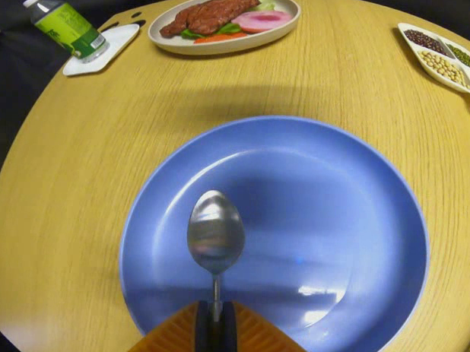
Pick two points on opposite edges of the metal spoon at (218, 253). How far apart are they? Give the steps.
True size ≈ 3.3 cm
Endpoints: (196, 262), (243, 245)
Size in pixels = sqrt((243 - 196)^2 + (262 - 245)^2) = 50 px
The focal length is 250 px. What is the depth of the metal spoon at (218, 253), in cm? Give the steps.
Depth = focal length * true size / size in pixels = 250 * 3.3 / 50 = 16.5 cm
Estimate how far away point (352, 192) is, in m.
0.162
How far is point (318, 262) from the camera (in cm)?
16.0
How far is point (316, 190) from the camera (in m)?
0.170
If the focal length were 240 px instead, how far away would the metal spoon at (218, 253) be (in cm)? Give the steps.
Depth = focal length * true size / size in pixels = 240 * 3.3 / 50 = 15.8 cm
